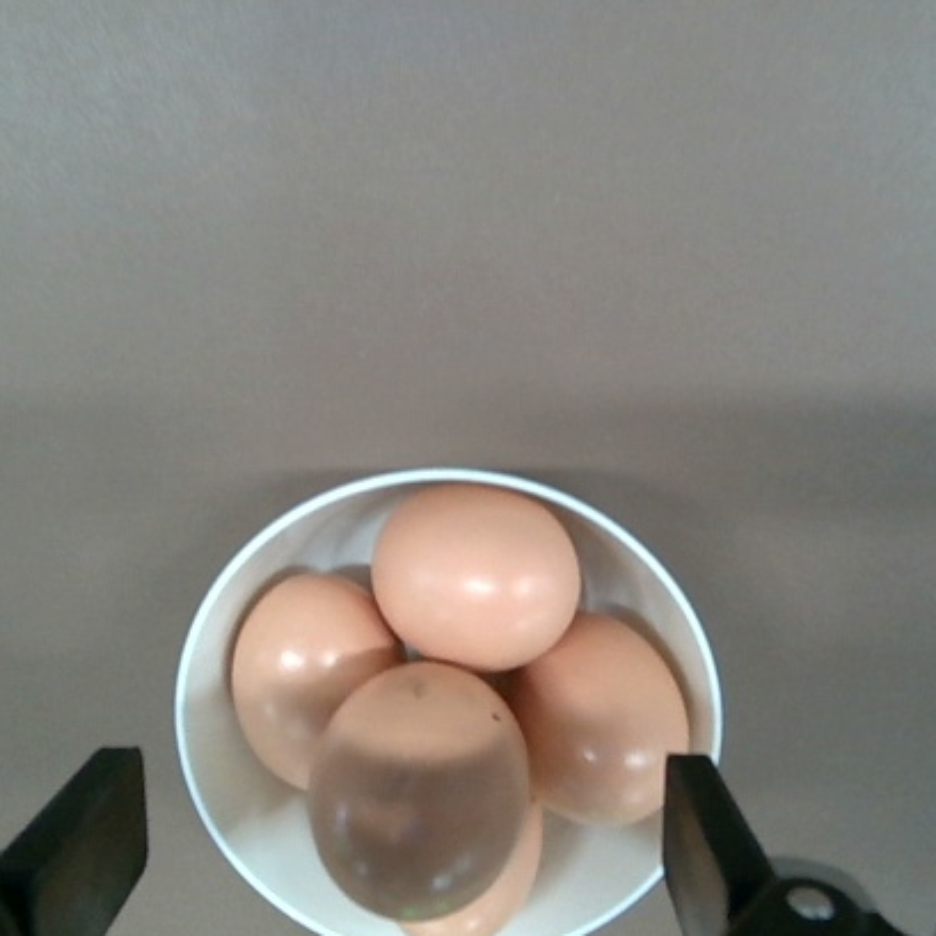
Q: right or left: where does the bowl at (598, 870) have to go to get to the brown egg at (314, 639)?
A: left
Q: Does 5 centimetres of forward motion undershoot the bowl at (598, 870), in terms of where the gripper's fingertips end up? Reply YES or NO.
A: NO
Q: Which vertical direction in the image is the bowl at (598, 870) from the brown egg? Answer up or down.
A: down
